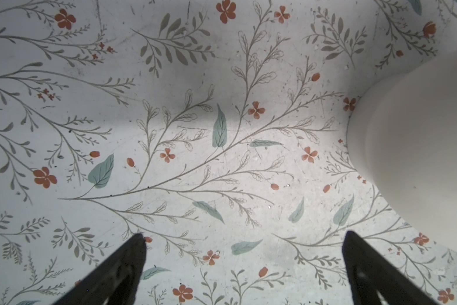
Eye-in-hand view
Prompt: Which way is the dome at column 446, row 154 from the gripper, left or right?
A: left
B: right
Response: B

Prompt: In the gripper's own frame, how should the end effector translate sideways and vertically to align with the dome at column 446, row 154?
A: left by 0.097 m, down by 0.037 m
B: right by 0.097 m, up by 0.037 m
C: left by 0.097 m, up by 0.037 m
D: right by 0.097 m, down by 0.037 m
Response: B

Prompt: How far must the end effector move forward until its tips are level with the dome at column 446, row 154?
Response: 0.016 m

